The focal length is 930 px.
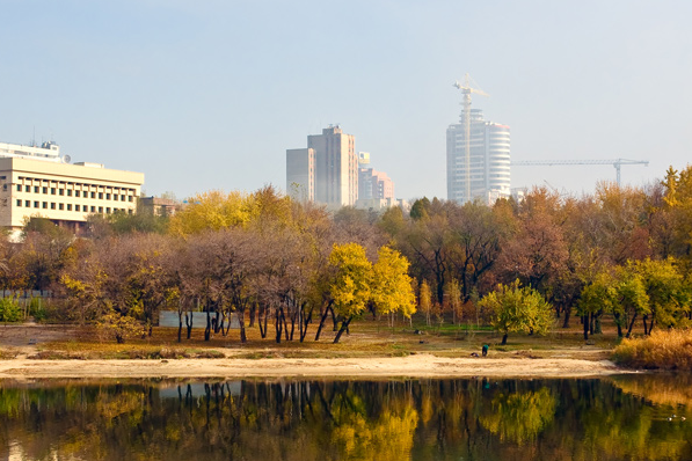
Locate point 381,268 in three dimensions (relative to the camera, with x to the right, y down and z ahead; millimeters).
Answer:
(2578, 2724, 67495)

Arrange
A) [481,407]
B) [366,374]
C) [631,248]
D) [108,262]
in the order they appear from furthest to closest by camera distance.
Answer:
[631,248], [108,262], [366,374], [481,407]

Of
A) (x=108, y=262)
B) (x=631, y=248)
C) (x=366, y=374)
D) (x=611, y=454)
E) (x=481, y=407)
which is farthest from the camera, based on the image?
(x=631, y=248)

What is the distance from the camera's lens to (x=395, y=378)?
5657 centimetres

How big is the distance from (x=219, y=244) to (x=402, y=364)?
1677 cm

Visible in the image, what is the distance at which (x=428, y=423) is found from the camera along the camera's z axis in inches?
1618

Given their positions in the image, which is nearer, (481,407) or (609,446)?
(609,446)

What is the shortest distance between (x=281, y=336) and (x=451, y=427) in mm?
34640

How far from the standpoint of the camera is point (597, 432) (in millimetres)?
39254

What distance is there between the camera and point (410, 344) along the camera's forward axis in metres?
68.9

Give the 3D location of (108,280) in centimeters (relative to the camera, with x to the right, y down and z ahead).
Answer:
(-1684, 358, 6517)

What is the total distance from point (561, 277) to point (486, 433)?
128ft

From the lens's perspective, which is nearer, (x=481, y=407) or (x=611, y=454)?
(x=611, y=454)

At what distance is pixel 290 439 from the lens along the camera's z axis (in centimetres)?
3719

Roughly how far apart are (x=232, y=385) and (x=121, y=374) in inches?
290

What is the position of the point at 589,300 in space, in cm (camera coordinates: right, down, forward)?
(1806, 521, 7017)

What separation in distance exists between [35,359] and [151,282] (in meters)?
10.6

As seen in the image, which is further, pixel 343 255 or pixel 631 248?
pixel 631 248

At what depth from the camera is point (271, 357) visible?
202ft

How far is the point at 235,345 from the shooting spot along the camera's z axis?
219 ft

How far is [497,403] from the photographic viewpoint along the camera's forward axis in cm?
4716

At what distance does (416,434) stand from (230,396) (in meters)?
13.8

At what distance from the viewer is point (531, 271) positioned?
257 ft
